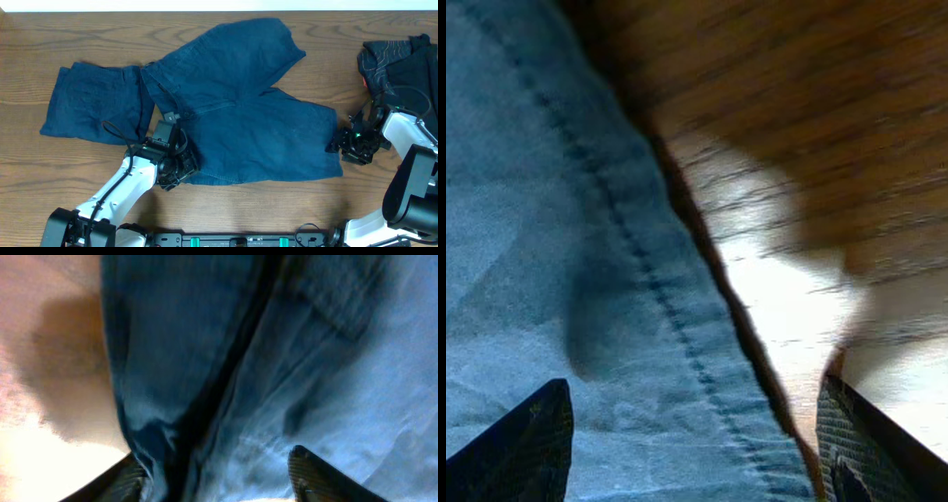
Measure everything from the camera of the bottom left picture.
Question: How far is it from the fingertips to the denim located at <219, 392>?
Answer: 30 mm

